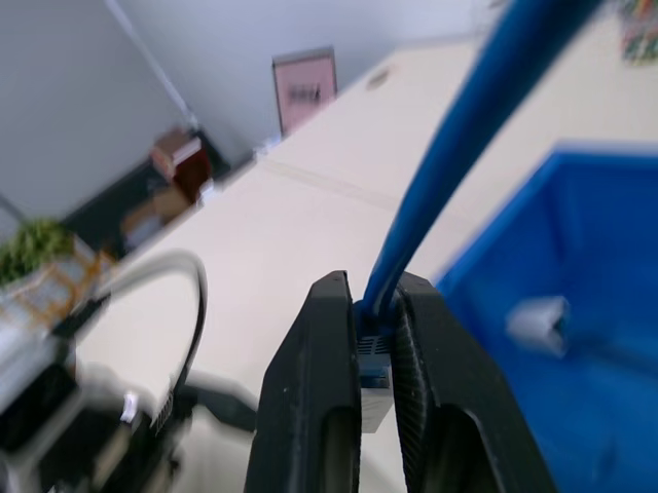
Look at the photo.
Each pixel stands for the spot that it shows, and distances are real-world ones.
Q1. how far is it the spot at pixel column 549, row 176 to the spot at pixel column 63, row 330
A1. ~0.266 m

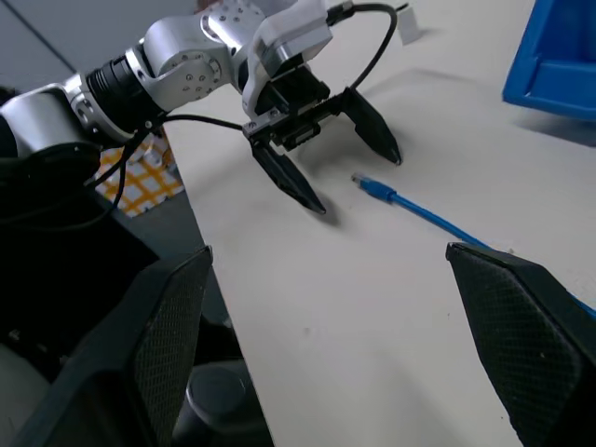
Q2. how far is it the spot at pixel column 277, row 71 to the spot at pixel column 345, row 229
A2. ~0.118 m

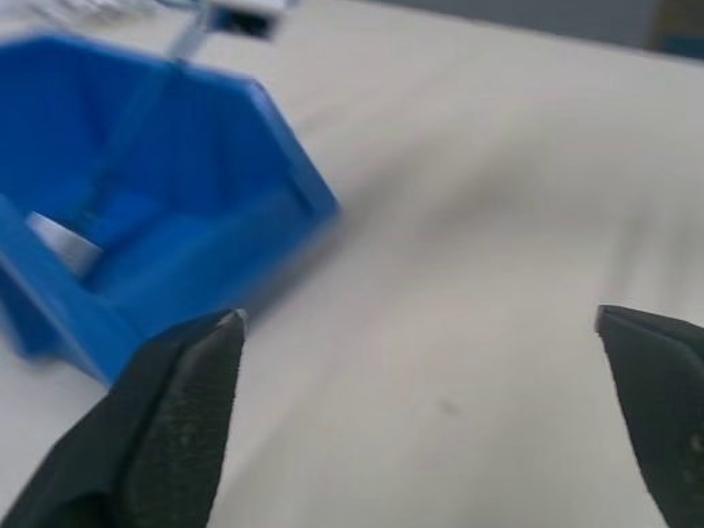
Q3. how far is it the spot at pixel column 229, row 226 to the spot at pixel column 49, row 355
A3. ~0.083 m

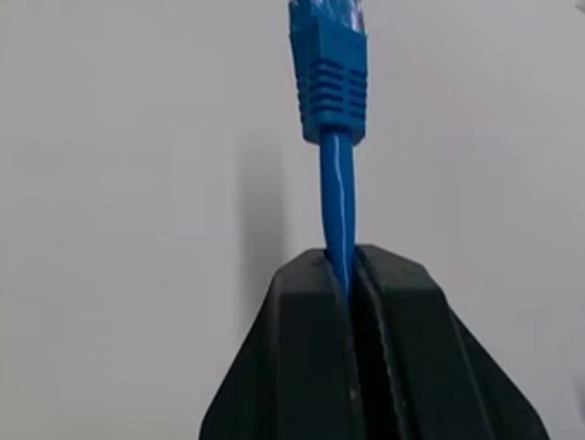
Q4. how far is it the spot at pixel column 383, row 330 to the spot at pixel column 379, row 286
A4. ~0.007 m

